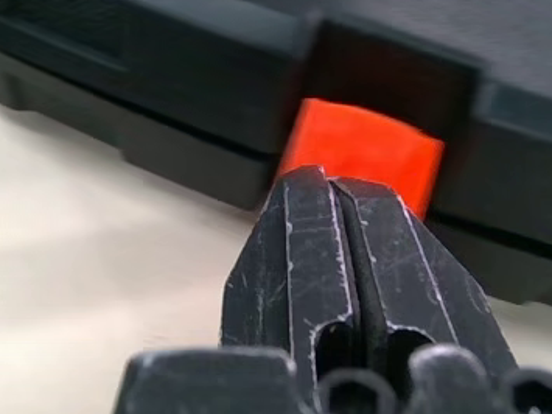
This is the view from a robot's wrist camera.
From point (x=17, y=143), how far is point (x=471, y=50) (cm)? 12.3 centimetres.
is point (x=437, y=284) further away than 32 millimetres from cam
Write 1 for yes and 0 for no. 1
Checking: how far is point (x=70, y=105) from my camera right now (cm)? 15.7 centimetres.
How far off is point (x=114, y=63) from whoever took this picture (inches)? 5.3 inches.
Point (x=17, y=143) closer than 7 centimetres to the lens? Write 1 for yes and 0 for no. 0
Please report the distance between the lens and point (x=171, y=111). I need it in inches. 5.4 inches.
